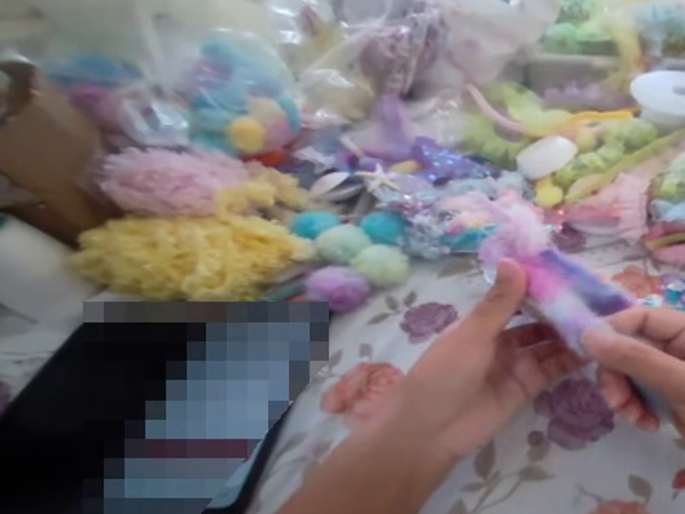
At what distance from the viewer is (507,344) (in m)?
0.279

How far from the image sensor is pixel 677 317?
0.197 meters

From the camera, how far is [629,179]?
33.6 centimetres

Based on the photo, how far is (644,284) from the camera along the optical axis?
1.048 ft

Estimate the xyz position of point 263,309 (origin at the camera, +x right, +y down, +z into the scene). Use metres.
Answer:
(-0.055, 0.056, 0.461)

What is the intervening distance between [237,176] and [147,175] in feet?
0.189

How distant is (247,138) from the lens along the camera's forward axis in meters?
0.427

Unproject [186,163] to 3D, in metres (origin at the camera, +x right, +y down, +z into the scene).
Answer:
(-0.087, -0.077, 0.394)

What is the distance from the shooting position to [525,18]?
0.443m

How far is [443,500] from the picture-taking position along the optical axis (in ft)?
0.839

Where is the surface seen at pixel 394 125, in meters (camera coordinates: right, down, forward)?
(0.044, -0.149, 0.457)

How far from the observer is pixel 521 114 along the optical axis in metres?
0.412

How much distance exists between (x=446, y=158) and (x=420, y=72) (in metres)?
0.158

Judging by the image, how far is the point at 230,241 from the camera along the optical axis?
371 mm

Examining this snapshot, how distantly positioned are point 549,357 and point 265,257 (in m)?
0.203

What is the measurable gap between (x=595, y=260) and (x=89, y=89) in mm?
382

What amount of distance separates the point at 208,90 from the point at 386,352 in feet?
0.893
